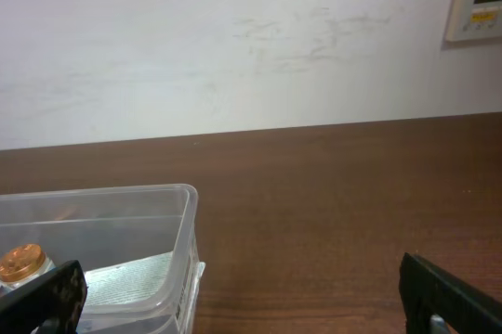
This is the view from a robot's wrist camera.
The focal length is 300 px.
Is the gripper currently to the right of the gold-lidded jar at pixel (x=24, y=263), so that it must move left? Yes.
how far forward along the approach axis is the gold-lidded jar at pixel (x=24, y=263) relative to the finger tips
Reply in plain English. The remaining forward travel before the fingers are even with the gold-lidded jar at pixel (x=24, y=263) is 140 millimeters.
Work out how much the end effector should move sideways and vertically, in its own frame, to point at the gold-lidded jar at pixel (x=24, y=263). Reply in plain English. To line the gripper up with the gold-lidded jar at pixel (x=24, y=263) in its own frame, it should move 190 millimeters to the left and 126 millimeters down.
